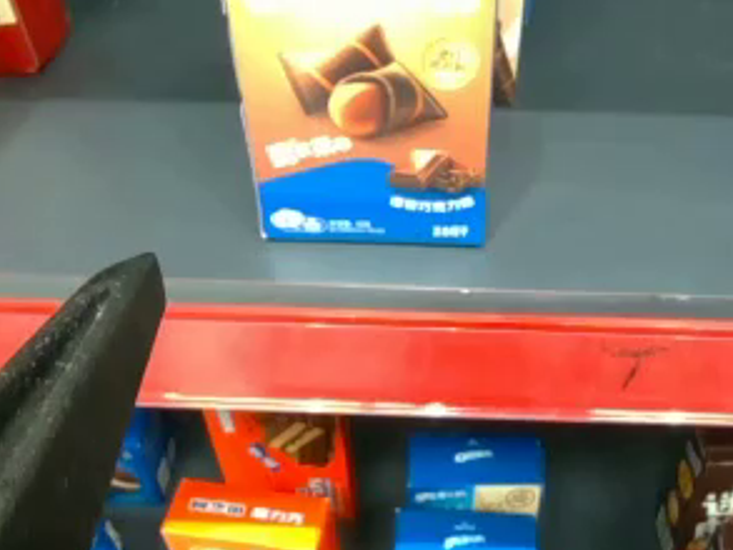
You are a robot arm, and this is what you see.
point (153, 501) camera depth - 64.5 cm
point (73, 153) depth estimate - 34.3 cm
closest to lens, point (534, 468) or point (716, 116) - point (716, 116)
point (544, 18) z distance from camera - 42.4 cm
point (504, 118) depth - 35.7 cm
